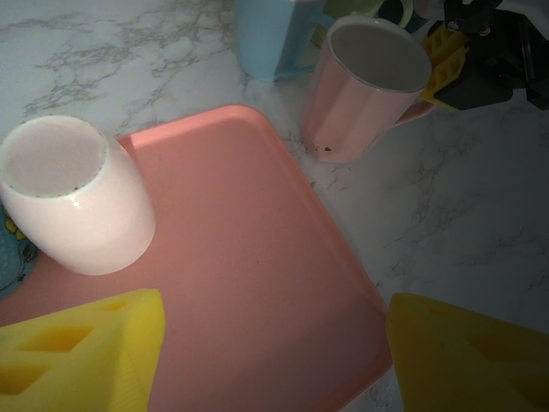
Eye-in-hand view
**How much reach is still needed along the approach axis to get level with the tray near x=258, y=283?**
135 mm.

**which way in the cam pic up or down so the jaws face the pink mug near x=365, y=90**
Up.

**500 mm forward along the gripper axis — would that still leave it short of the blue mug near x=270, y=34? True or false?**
False.

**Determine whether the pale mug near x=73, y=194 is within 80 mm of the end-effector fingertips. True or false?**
False.

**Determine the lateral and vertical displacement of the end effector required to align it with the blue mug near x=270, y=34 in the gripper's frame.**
Left: 8 mm, up: 58 mm.

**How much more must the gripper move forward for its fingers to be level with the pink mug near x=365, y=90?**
175 mm.

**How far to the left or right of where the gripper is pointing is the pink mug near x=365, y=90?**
Right: 60 mm.

